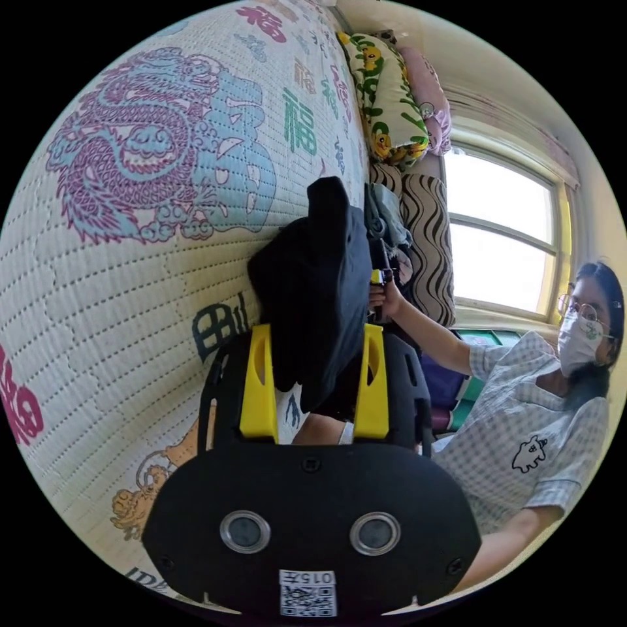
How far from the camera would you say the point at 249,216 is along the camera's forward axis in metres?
0.119

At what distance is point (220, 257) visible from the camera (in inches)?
4.08

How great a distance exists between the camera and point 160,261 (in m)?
0.068

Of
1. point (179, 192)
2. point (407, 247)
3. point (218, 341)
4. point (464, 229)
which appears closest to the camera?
point (179, 192)

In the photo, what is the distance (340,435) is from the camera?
0.404 metres

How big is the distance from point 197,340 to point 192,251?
0.052 meters

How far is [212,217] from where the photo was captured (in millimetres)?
90

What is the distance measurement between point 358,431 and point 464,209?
178.6 centimetres

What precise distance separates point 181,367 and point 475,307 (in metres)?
1.812

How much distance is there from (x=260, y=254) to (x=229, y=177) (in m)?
0.061

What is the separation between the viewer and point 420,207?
0.815 m

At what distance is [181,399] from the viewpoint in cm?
8.7

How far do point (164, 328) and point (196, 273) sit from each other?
3.5cm

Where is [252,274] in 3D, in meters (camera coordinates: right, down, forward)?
(-0.048, -0.035, 0.132)

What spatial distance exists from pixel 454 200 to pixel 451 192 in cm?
6.8

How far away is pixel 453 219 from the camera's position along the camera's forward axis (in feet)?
3.521

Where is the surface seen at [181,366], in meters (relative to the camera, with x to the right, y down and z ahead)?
(-0.078, 0.027, 0.087)

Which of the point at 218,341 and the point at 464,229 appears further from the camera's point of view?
the point at 464,229

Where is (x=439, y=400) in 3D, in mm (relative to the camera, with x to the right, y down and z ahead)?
(722, 466, 870)

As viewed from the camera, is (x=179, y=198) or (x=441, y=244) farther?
(x=441, y=244)

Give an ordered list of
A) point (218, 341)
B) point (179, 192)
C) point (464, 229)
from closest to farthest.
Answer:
point (179, 192)
point (218, 341)
point (464, 229)

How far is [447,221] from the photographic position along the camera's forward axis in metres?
0.821
